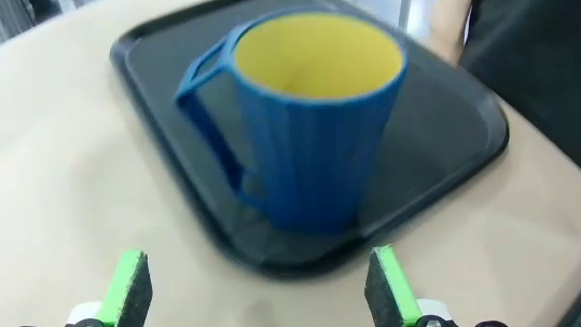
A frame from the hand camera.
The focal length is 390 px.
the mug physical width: 9.9 cm
